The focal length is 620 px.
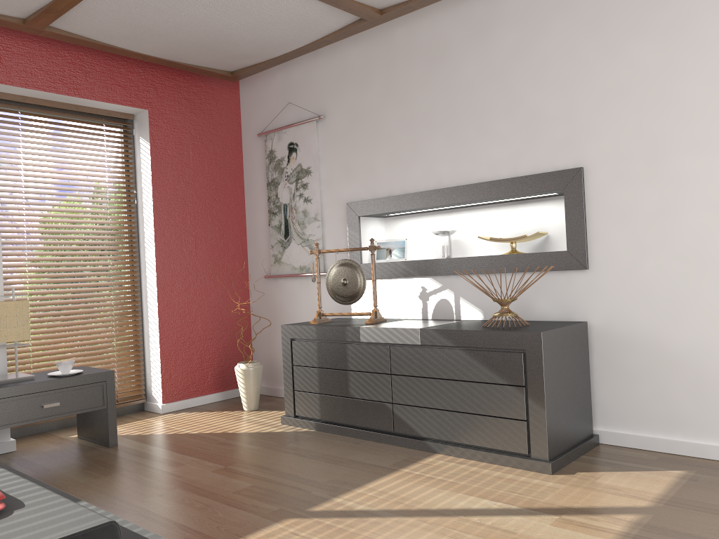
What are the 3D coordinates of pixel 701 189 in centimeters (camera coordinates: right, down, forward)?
(151, -36, 275)

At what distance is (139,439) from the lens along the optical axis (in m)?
3.60

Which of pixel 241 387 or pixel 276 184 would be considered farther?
pixel 276 184

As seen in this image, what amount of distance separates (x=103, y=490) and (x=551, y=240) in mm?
2587

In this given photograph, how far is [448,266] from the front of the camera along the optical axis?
3.63 m

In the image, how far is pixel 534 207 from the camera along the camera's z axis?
3548 mm

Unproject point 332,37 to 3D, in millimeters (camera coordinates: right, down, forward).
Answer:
(-167, -1434, 3847)

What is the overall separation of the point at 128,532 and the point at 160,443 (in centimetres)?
177

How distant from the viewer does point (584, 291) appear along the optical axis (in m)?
3.12

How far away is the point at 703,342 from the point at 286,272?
2.76 m

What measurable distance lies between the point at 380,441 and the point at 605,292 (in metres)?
1.37

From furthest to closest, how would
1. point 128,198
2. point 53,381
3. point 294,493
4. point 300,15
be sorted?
1. point 128,198
2. point 300,15
3. point 53,381
4. point 294,493

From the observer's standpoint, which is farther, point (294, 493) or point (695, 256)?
point (695, 256)

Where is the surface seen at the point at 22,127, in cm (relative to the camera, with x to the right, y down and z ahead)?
(-212, -90, 392)

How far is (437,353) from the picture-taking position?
3.04 meters

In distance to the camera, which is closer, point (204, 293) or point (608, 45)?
point (608, 45)

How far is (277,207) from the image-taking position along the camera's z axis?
182 inches

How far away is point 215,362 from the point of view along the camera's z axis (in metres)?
4.64

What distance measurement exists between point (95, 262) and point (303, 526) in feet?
8.82

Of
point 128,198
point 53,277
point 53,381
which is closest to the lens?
point 53,381

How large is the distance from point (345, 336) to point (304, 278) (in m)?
1.12

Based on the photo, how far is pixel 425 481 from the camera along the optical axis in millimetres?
2651

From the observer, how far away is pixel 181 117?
14.8ft
